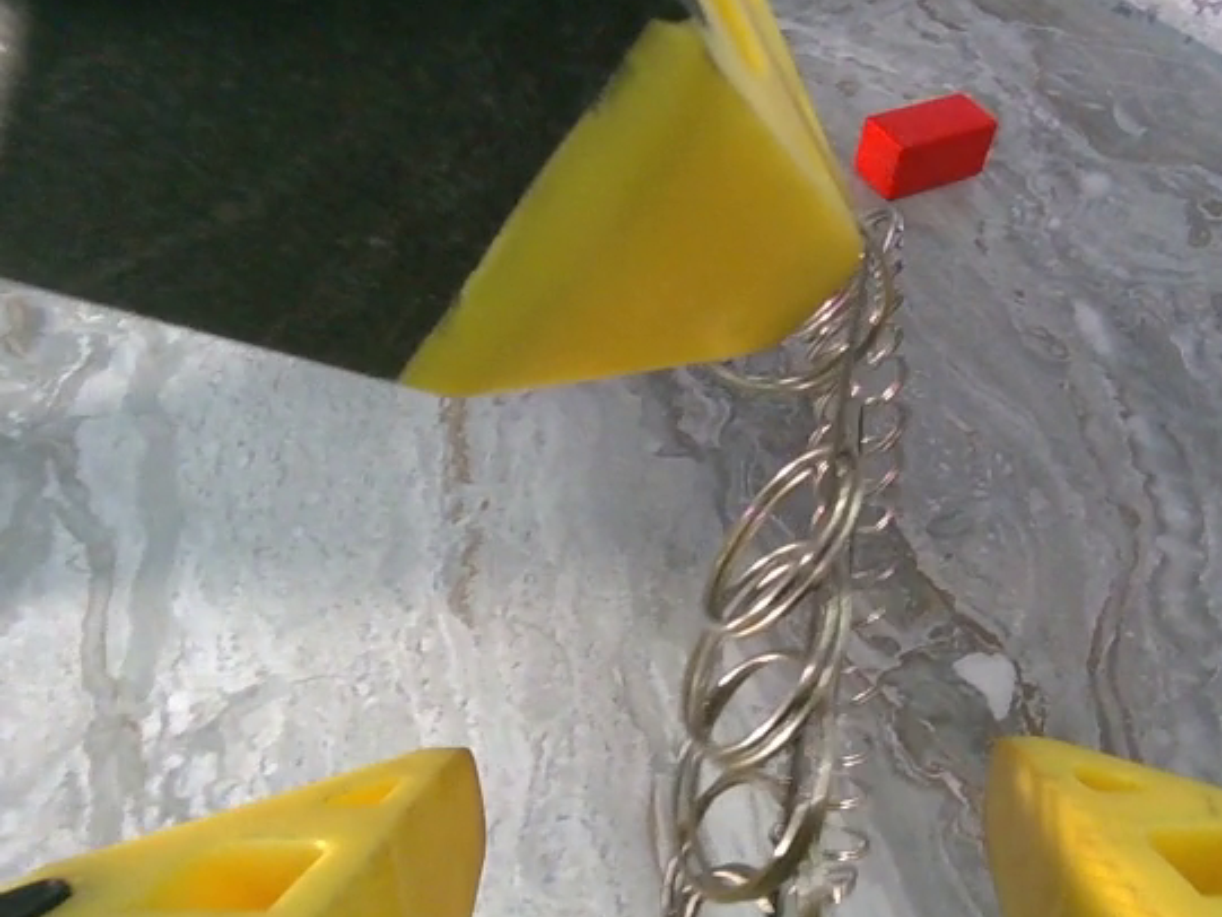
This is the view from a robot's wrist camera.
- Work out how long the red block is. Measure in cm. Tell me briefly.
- close to 6.8 cm
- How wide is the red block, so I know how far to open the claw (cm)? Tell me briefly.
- roughly 4.0 cm
